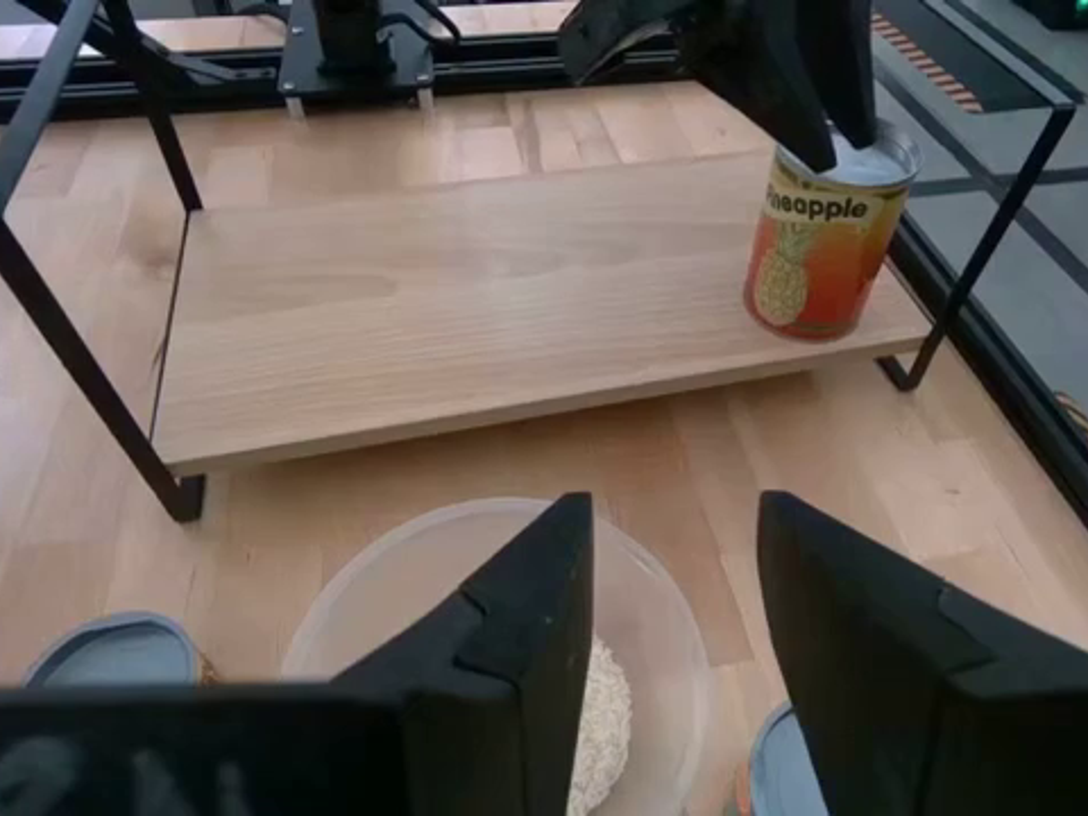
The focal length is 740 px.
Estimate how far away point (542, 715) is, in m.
0.066
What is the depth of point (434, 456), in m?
0.395
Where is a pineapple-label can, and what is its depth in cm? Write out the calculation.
Position in the image: (823, 227)
Edges: (759, 210), (889, 243)
Size in the image = sqrt((889 - 759)^2 + (243 - 210)^2) = 134 px
Physical size ≈ 6.6 cm
Distance = focal length * physical size / size in the image = 740 * 6.6 / 134 = 36.4 cm
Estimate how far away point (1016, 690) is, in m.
0.056
